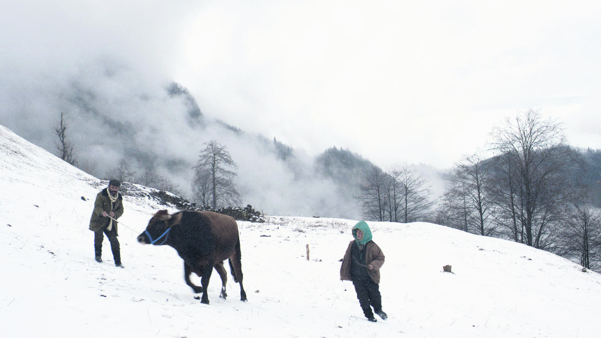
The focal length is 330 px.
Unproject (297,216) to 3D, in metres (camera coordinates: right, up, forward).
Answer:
(-0.27, -4.53, 31.62)

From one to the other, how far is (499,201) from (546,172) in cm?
485

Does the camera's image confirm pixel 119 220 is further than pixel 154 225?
Yes

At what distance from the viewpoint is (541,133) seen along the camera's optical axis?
2858cm

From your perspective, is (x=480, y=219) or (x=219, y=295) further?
(x=480, y=219)

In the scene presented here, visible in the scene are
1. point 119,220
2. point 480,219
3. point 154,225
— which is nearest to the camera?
point 154,225

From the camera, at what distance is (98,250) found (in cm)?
810

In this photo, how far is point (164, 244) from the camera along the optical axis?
691cm

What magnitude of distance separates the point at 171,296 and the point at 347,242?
12.7m

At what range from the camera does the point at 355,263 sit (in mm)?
6990

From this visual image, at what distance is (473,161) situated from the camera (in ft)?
118

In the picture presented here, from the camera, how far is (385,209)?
45501 mm

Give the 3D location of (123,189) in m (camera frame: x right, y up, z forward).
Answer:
(-12.87, -1.47, 24.70)

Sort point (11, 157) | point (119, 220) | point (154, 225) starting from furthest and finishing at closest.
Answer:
point (11, 157) > point (119, 220) > point (154, 225)

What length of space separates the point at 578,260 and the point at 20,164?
55998mm

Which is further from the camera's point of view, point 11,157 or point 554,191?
point 554,191

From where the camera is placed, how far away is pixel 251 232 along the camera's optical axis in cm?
1843

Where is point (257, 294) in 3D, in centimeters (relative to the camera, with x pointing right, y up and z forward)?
(-107, -313, 836)

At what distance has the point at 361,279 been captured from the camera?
272 inches

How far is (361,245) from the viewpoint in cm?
695

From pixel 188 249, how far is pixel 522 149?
32950 millimetres

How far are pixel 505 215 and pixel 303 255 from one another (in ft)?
83.8

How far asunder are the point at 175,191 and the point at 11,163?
60744 millimetres
